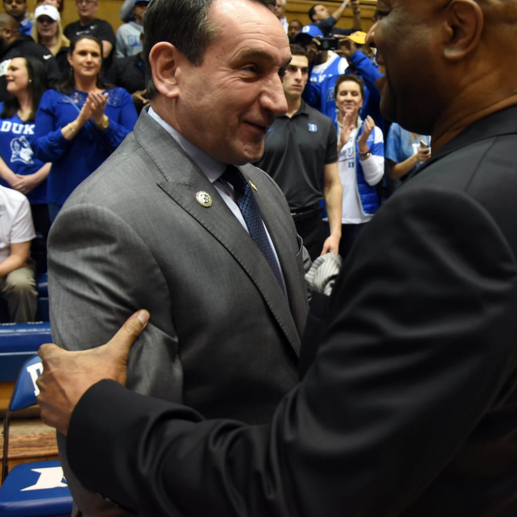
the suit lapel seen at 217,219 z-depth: 1.6 meters
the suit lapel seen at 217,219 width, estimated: 0.1 meters
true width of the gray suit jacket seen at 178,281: 0.5 meters
